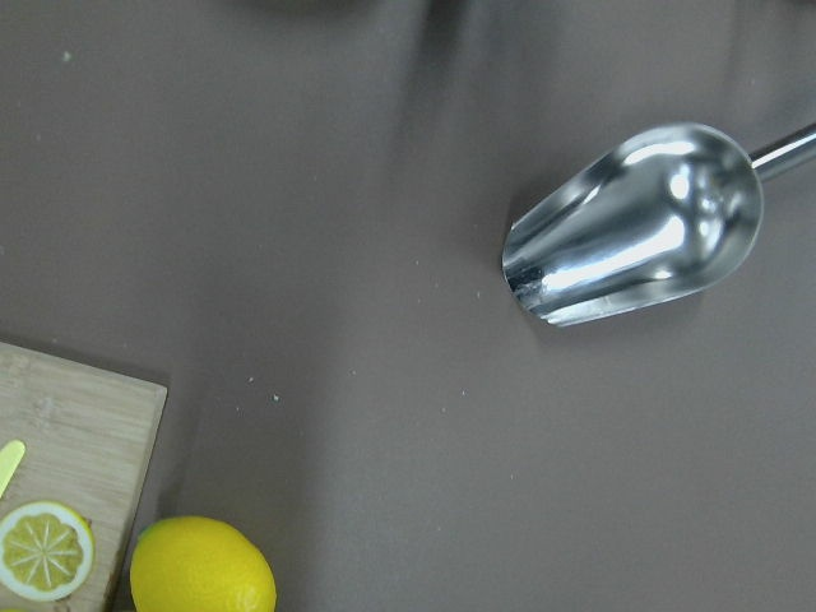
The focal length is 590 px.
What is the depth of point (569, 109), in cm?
37.9
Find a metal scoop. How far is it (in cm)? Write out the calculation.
Pixel: (661, 217)
Opposite edges: (502, 267), (774, 177)
Apparent size = √((774 − 502)² + (267 − 177)²) = 287 px
Actual size ≈ 16.6 cm
Distance from the camera = focal length × actual size ÷ apparent size = 590 × 16.6 ÷ 287 = 34.1 cm
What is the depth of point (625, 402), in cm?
38.1
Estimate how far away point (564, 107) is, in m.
0.379
